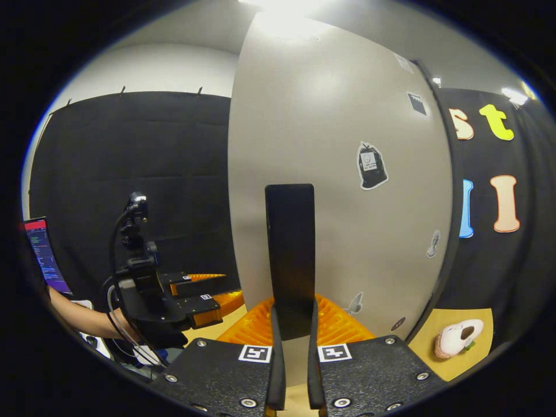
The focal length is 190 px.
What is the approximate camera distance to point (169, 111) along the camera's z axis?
0.50 meters

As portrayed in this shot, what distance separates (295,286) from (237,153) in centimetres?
12.0

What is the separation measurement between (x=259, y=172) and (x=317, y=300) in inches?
4.85

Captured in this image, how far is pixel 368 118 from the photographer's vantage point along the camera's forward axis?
14.4 centimetres

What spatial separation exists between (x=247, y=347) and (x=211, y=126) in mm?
780

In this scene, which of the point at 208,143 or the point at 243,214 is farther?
the point at 208,143

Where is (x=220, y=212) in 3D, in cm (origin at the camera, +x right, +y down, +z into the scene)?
(-23.4, 1.9, 73.1)

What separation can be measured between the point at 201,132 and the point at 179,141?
0.10m

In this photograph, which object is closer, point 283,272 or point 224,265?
point 283,272

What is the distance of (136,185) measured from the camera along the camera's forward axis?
16.49 inches

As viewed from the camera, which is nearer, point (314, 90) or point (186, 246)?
point (314, 90)

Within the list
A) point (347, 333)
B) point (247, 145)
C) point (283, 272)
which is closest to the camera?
point (347, 333)

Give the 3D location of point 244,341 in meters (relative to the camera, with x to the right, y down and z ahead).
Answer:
(-0.021, 0.082, 0.076)

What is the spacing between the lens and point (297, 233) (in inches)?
4.61

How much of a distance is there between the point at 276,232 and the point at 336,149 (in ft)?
0.32

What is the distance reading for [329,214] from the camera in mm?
149

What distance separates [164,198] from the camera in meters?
0.53

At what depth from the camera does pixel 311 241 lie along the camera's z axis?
0.390 feet

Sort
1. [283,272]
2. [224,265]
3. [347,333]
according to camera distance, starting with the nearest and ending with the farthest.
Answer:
[347,333]
[283,272]
[224,265]

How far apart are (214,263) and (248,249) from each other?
638 millimetres

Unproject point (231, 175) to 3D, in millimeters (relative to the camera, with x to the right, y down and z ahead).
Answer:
(-35, -28, 134)

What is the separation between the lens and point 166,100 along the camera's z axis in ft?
1.54

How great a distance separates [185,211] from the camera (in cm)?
60.7
